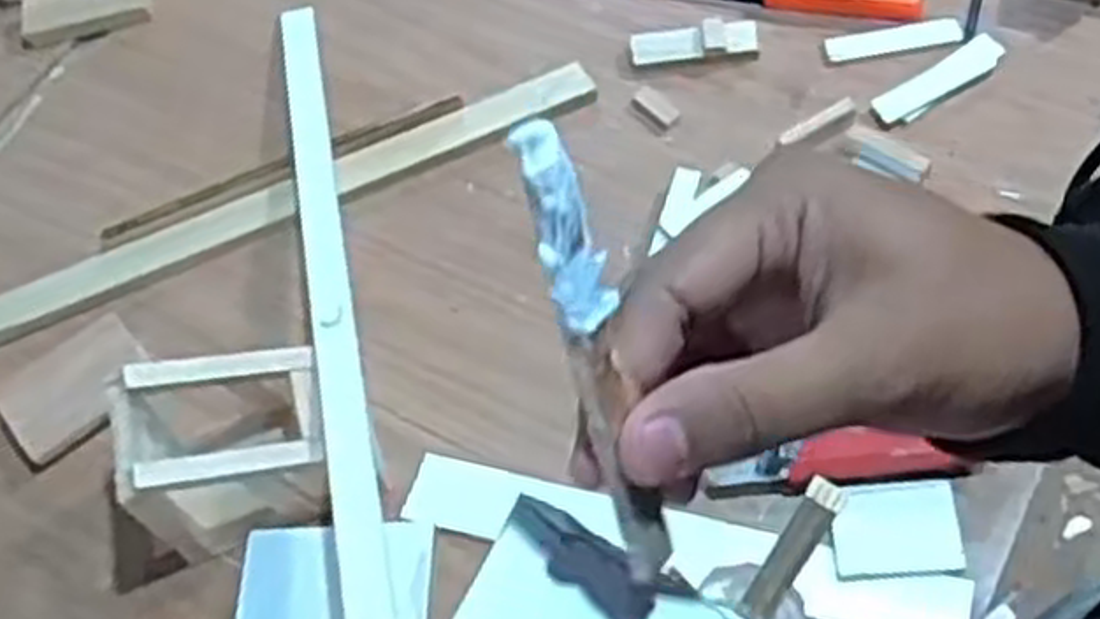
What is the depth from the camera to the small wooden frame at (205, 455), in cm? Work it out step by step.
Edge pixels: (112, 455), (324, 455)
True size parallel to the image plane ≈ 12.5 cm
Apparent size = 324 - 112 = 212 px
Focal length ≈ 1240 px
Depth = focal length * true size / apparent size = 1240 * 12.5 / 212 = 73.1 cm
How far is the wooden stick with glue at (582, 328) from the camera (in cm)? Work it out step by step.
Edge pixels: (533, 119), (663, 572)
True size parallel to the image plane ≈ 9.8 cm
Apparent size = sqrt((663 - 533)^2 + (572 - 119)^2) = 471 px
Depth = focal length * true size / apparent size = 1240 * 9.8 / 471 = 25.8 cm
